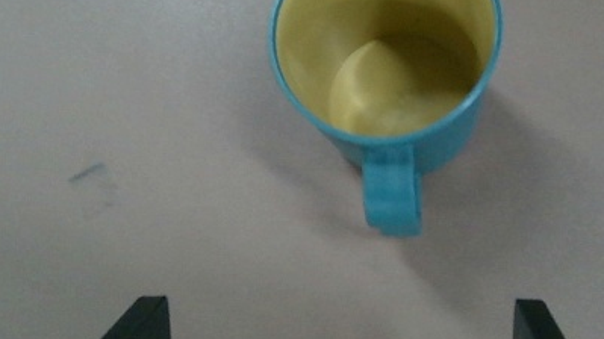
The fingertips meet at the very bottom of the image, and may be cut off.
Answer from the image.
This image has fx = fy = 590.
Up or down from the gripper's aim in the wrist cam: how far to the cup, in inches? up by 3.7 inches
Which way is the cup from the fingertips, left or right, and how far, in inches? right by 0.5 inches
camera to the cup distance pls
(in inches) 11.3 inches
